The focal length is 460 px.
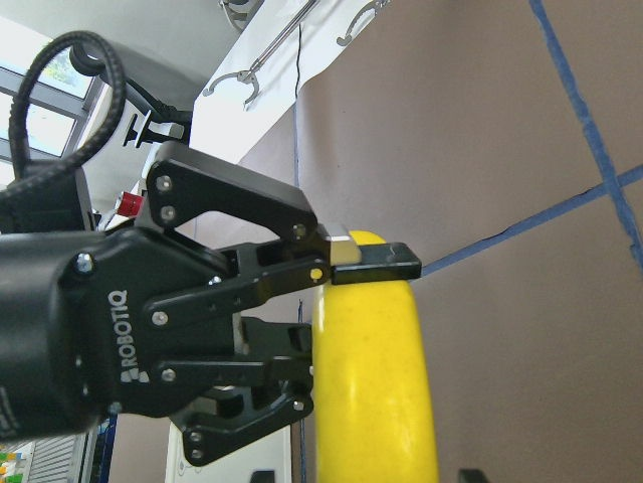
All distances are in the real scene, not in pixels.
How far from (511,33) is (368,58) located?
0.771 feet

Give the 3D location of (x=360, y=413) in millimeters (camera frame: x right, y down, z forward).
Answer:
(12, 55, 147)

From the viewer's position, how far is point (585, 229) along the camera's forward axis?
34.5 centimetres

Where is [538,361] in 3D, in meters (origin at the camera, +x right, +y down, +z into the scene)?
(0.162, 0.091, 0.348)

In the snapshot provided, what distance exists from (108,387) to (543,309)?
1.014ft

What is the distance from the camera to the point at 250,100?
121.5cm

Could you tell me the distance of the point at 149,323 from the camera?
16.3 cm

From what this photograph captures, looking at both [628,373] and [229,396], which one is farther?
[628,373]

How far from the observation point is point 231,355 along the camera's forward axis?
0.179 meters

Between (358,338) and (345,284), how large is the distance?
0.076 ft

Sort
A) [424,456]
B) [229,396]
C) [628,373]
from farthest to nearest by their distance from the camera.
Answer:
[628,373] > [229,396] > [424,456]

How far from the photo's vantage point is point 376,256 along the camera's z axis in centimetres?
17.8

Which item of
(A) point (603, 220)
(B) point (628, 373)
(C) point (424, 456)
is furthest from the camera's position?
(A) point (603, 220)

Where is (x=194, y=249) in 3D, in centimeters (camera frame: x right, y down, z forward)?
(-4.7, 0.3, 17.1)

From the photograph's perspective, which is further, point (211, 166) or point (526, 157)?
point (526, 157)

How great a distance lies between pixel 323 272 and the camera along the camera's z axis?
0.566 ft

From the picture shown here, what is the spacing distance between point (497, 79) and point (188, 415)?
408mm

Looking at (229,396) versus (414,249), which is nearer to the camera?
(229,396)

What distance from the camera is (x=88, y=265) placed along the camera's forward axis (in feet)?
0.506

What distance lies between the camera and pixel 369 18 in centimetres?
84.9

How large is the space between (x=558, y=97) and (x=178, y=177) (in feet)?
1.174

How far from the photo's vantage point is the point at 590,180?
352 millimetres

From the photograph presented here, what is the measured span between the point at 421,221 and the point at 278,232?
1.101ft
